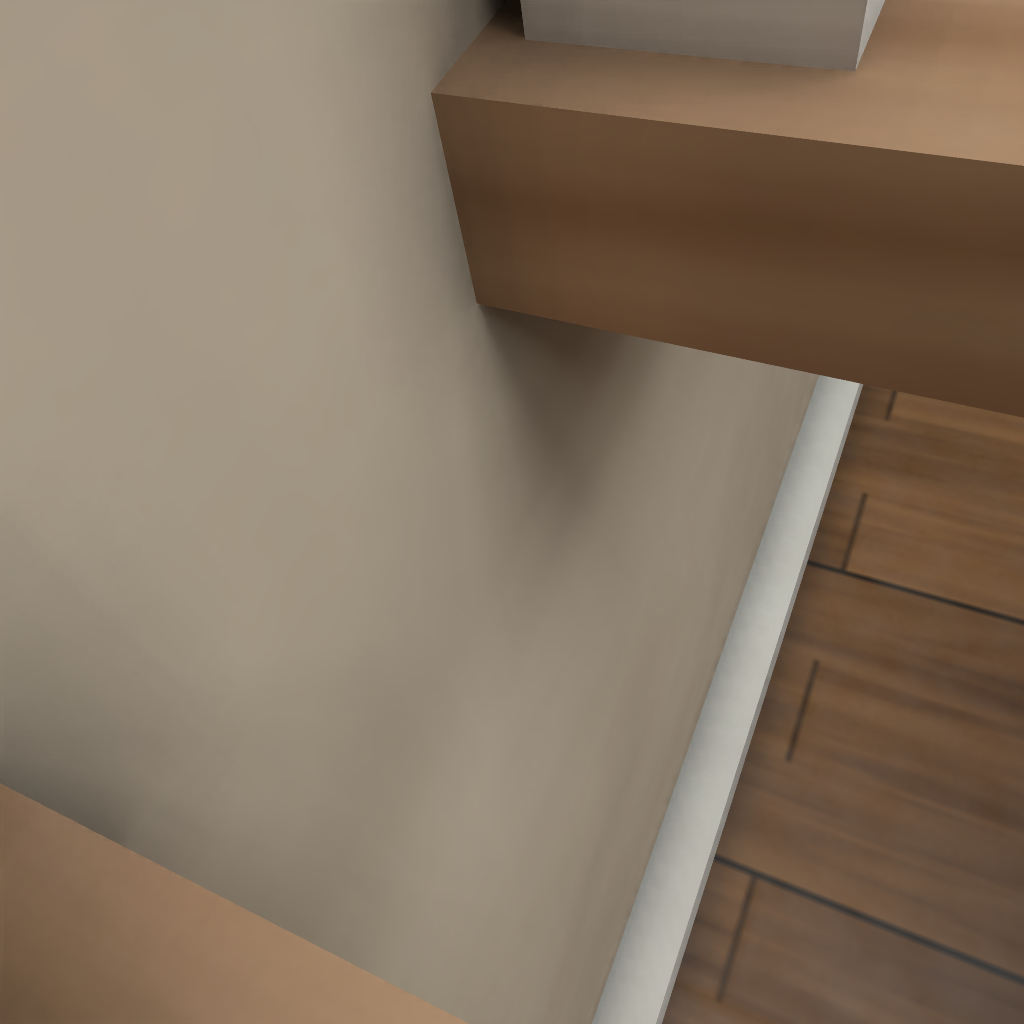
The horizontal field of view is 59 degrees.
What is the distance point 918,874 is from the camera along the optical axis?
929 mm

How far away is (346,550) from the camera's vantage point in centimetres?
18.1

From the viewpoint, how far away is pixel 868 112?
0.472 feet

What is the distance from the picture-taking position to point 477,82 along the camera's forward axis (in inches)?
6.48

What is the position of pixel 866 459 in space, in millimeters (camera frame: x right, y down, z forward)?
(479, -71, 1232)

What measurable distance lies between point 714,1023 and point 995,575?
616 millimetres

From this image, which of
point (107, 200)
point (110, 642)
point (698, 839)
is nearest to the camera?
point (107, 200)

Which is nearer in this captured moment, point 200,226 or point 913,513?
point 200,226

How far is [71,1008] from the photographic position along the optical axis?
0.083 metres

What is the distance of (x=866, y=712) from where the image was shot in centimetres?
103.2

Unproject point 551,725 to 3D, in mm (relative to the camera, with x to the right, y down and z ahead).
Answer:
(16, 87, 373)

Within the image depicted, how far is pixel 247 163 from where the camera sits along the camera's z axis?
12.7cm

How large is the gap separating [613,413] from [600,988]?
24.61 inches

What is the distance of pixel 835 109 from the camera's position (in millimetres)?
145

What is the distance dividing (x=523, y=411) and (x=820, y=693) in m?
0.909

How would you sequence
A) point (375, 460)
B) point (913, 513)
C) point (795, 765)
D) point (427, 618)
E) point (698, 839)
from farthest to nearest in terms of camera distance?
point (913, 513), point (795, 765), point (698, 839), point (427, 618), point (375, 460)

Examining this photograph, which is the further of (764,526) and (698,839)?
(764,526)

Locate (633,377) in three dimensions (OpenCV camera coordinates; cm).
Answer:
(4.6, -5.1, 34.5)

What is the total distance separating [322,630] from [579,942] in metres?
0.498

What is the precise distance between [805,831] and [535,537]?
81.4 centimetres

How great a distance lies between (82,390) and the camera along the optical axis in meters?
0.112

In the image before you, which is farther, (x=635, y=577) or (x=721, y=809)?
(x=721, y=809)

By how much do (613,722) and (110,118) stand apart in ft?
1.432
